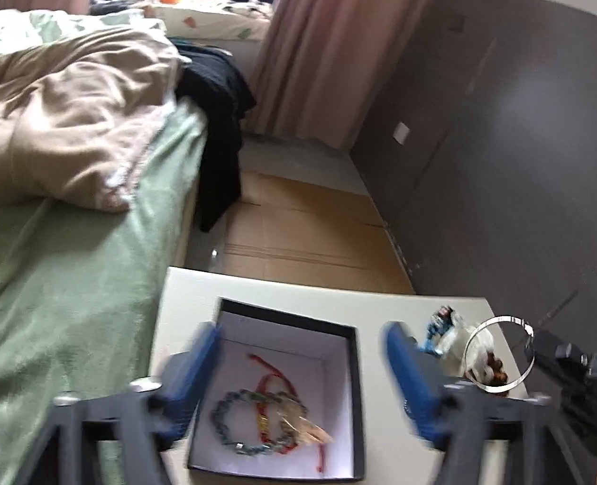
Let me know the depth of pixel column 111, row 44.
41.0 centimetres
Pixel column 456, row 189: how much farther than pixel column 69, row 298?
69.3 centimetres
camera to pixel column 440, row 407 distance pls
6.7 centimetres
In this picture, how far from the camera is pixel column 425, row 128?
107.0 centimetres
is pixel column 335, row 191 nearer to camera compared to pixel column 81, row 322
no
